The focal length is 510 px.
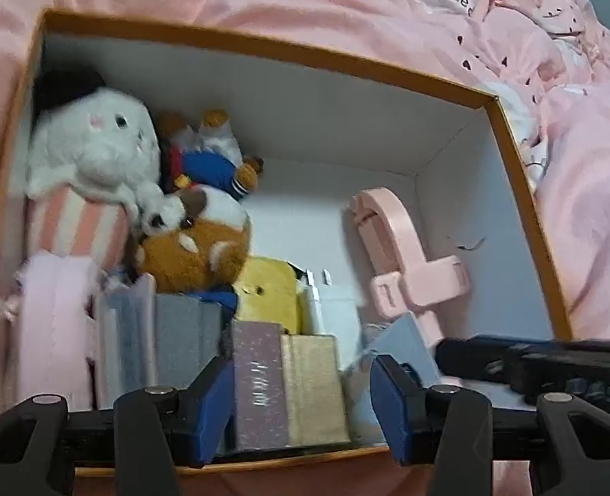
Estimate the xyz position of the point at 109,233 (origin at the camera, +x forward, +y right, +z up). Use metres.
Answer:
(0.241, -0.096, 0.007)

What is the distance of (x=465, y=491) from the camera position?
6.5cm

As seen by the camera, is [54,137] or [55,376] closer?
[55,376]

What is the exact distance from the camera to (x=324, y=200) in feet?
1.143

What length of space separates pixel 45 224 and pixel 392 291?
207 mm

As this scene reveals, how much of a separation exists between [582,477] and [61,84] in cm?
27.3

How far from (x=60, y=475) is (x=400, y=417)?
0.070 m

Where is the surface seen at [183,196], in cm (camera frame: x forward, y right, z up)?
(26.3, -6.4, 2.7)

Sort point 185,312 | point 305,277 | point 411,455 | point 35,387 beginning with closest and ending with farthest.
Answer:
point 411,455 → point 35,387 → point 185,312 → point 305,277

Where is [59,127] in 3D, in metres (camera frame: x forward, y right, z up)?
(0.232, -0.124, 0.061)

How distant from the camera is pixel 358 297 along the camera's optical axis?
324 mm

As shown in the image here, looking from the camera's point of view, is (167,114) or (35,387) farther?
(167,114)

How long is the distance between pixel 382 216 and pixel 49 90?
0.216 m

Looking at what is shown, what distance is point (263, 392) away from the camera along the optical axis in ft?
0.724

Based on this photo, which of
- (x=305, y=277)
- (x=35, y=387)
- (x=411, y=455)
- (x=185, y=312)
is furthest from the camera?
(x=305, y=277)

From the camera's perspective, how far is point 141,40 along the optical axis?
24.5cm

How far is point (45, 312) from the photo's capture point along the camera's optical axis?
0.161 m

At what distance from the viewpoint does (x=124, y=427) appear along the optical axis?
84 millimetres

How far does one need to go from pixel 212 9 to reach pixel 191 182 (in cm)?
15.3

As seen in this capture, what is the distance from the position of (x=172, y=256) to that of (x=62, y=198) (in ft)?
0.206

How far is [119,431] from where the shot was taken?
8.3 centimetres

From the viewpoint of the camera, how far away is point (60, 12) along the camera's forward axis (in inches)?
8.74

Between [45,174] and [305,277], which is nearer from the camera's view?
[45,174]
